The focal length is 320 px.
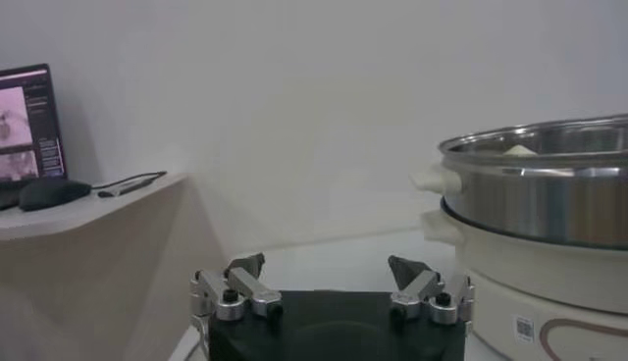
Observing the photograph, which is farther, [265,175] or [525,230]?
[265,175]

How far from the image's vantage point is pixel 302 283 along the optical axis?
58.0cm

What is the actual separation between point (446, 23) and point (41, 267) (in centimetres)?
110.7

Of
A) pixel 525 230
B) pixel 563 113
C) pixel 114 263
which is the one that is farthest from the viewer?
pixel 114 263

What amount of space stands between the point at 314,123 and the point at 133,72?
41.6cm

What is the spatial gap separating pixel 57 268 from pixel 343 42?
34.54 inches

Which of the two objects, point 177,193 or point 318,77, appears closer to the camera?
point 318,77

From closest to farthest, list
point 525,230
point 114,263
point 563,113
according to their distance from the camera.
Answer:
point 525,230 → point 563,113 → point 114,263

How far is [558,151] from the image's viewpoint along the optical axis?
448mm

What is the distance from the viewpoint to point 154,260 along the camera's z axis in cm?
78.1

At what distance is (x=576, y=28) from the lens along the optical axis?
638 mm

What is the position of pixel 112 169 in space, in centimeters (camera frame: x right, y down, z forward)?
(-47.4, -2.9, 74.7)

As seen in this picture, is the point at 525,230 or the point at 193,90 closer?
the point at 525,230

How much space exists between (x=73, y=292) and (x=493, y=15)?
3.825ft

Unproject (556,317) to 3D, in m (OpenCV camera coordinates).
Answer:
(0.208, 0.117, 0.275)

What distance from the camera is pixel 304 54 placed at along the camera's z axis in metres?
0.683

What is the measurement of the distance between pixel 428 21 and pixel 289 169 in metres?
0.422

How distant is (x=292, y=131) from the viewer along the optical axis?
0.712 metres

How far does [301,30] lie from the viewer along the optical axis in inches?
26.56

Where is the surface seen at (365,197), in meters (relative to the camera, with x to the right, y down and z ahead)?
(0.112, 0.036, 0.726)

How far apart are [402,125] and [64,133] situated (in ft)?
2.533

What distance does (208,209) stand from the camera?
0.752 meters

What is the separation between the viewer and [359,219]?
2.408ft
